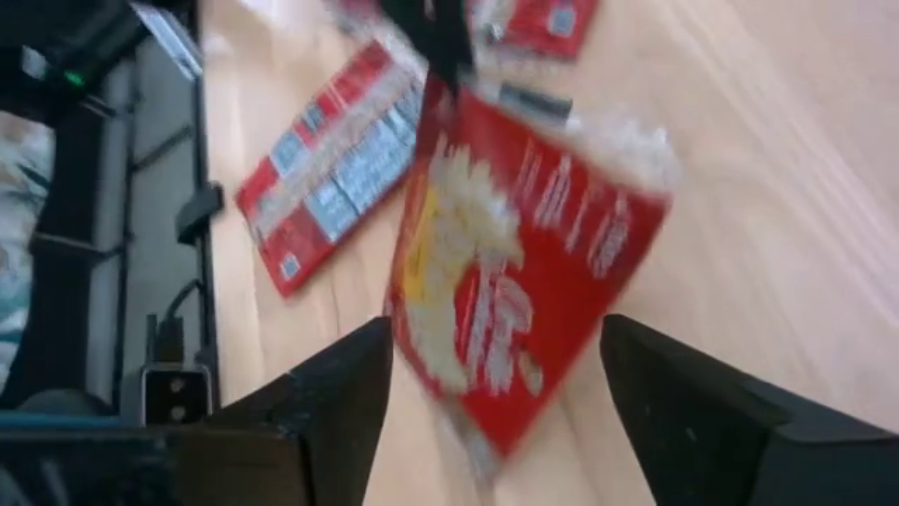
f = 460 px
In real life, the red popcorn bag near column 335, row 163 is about sixteen centimetres long.
